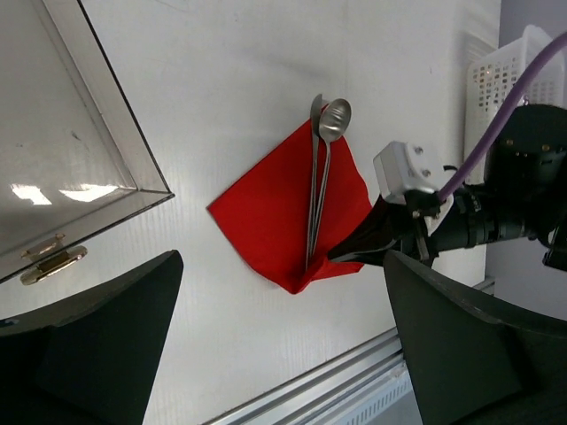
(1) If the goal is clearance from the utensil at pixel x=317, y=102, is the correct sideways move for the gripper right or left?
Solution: left
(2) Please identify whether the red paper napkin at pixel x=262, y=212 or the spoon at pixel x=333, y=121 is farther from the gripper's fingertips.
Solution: spoon
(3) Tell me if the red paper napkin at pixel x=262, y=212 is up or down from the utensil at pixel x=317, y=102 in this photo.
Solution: down
